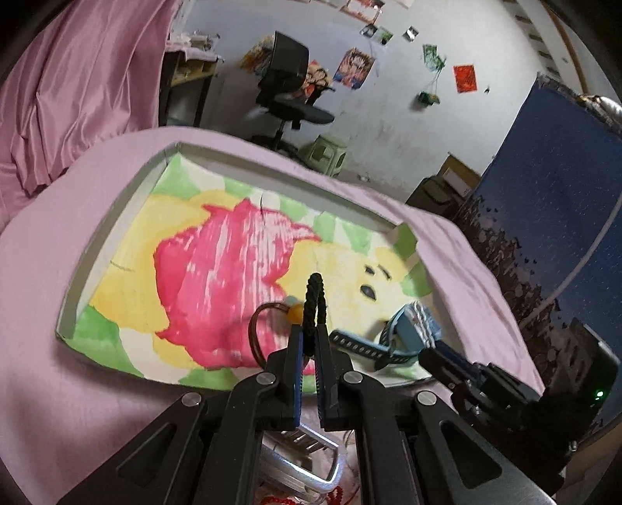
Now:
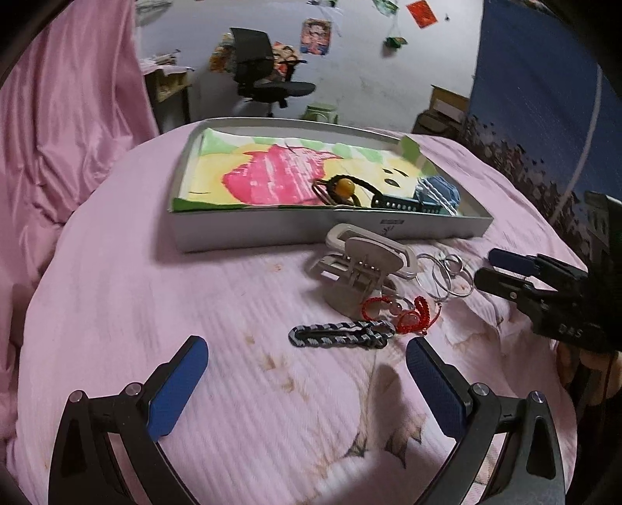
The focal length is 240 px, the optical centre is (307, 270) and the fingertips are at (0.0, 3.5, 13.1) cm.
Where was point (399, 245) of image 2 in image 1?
[333, 442]
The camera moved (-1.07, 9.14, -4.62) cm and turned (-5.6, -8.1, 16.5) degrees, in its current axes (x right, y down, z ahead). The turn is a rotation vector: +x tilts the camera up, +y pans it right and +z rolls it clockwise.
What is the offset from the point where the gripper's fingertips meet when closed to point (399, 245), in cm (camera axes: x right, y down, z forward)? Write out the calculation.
Same point in image 1: (333, 442)
Lens distortion: too large to triangulate
Depth by eye ≈ 15.9 cm
Right of the camera ≈ 6.5 cm
Down from the camera ≈ -1.7 cm
Offset = (right, down, depth) - fingertips = (6.5, -1.7, 15.9) - (0.0, 3.5, 13.1) = (6.5, -5.2, 2.8) cm
Would the fingertips close on that exact spot? no
